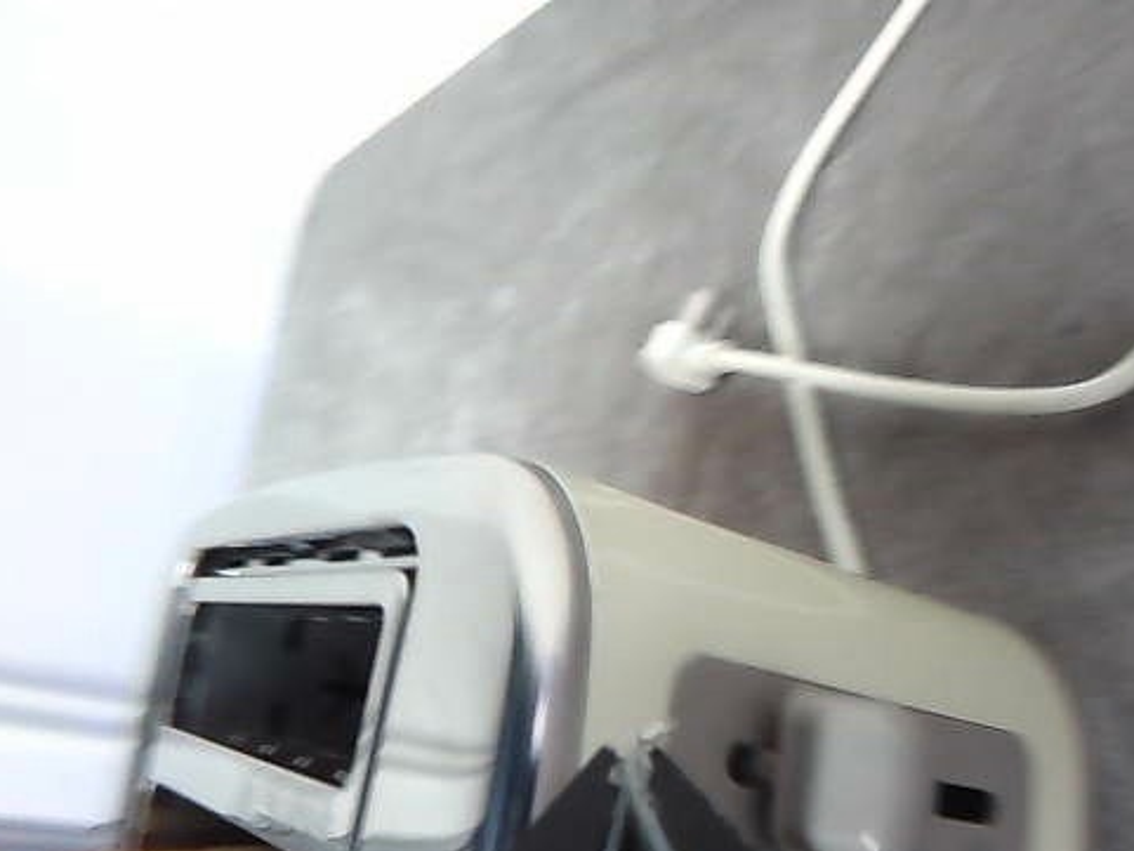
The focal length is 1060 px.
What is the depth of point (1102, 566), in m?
0.290
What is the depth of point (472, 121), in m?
0.715
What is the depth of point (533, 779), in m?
0.170
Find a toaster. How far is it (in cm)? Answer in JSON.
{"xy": [401, 647], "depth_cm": 20.6}
